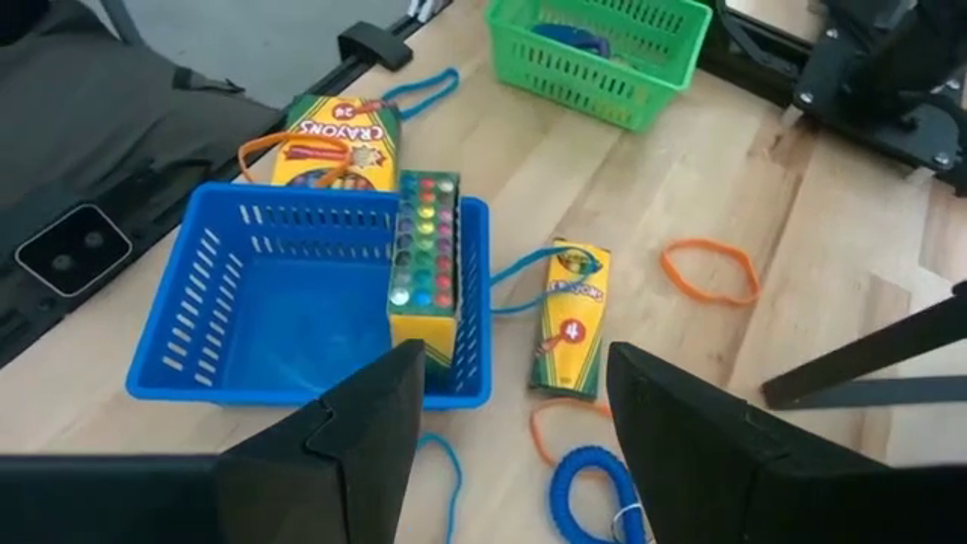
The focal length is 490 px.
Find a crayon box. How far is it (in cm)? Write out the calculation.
Position in the image: (426, 265)
Edge pixels: (391, 272), (457, 275)
Size in pixels = √((457 − 391)² + (275 − 272)²) = 66 px
True size ≈ 2.6 cm
Depth = focal length × true size ÷ size in pixels = 490 × 2.6 ÷ 66 = 19.3 cm
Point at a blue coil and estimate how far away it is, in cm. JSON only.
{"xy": [594, 487], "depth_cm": 25.3}
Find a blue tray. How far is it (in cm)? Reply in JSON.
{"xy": [310, 309], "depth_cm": 28.6}
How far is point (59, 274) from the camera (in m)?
0.253
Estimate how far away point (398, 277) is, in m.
0.190
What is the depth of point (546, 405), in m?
0.272
